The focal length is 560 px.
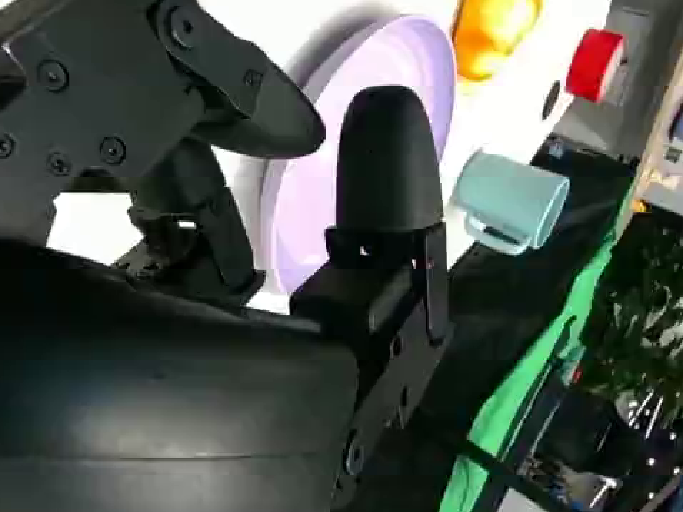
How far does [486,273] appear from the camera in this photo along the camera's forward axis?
39.25 inches

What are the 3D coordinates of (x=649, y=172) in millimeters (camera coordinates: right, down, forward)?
(1175, -319, 2065)

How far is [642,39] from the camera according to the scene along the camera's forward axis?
6.141 ft

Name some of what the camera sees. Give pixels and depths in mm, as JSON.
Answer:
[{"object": "plate", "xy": [402, 55], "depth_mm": 350}]

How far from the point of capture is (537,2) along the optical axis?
400 mm

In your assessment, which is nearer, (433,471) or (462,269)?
(433,471)

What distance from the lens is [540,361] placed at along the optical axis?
103.3 cm

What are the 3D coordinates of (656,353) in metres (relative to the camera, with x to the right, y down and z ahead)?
(2.156, 0.673, 3.755)

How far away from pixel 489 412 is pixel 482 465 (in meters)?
0.081

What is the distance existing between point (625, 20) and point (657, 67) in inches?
8.00

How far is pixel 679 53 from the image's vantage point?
180.3cm

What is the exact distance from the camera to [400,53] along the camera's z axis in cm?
34.9

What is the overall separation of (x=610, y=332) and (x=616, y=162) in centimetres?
307.3

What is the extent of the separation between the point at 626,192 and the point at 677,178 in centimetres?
136.6

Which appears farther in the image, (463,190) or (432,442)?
(432,442)

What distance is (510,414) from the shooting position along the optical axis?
0.974 metres

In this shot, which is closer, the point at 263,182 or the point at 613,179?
the point at 263,182

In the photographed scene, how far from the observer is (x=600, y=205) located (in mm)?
1098
